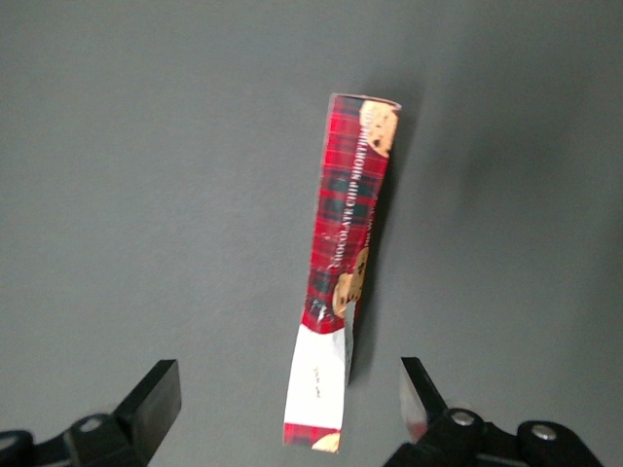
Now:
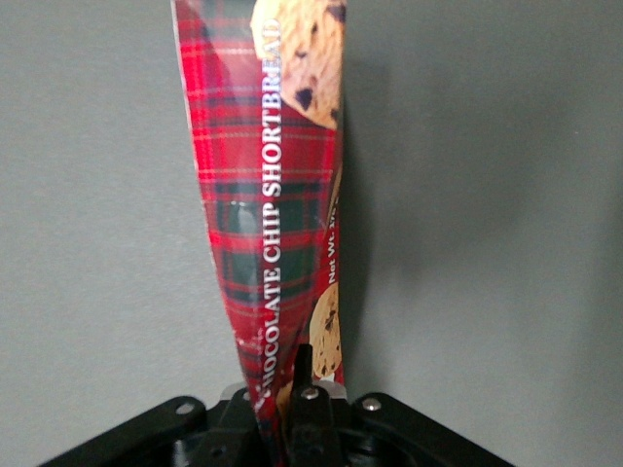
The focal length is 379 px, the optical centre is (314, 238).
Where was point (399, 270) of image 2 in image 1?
[393, 244]
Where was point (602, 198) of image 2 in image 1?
[522, 213]
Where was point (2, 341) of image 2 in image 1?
[144, 259]
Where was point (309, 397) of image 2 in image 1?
on the gripper
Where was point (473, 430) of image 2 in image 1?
[430, 355]
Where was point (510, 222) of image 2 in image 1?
[465, 221]
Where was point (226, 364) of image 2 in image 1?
[278, 291]
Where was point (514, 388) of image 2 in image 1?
[459, 330]
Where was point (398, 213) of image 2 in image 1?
[396, 208]
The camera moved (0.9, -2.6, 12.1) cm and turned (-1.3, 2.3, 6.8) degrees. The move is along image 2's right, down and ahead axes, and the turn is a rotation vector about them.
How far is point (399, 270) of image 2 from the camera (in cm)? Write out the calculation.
Same point in image 1: (393, 244)
Lens distortion: small
With the camera's turn undone = (393, 244) rotated by (1.3, -2.3, -6.8) degrees = (377, 227)
Parallax in y = 227 - 270 = -43 px
Pixels from centre = 227 - 238 = -11 px
Depth = (focal length · move down - pixels from centre · move ahead) / parallax = (379 · (-2.6) - (-11) · 12.1) / (-43) = (-985.4 - (-133.1)) / (-43) = -852.3 / (-43) = 19.8 cm
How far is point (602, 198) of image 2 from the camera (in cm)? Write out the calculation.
Same point in image 1: (522, 213)
Lens distortion: small
With the camera's turn undone = (522, 213) rotated by (1.3, -2.3, -6.8) degrees = (498, 182)
Parallax in x = 498 - 602 = -104 px
Pixels from centre = 498 - 314 = 184 px
Depth = (focal length · move right - pixels from centre · move ahead) / parallax = (379 · 0.9 - 184 · 12.1) / (-104) = (341.1 - 2226.4) / (-104) = -1885.3 / (-104) = 18.1 cm
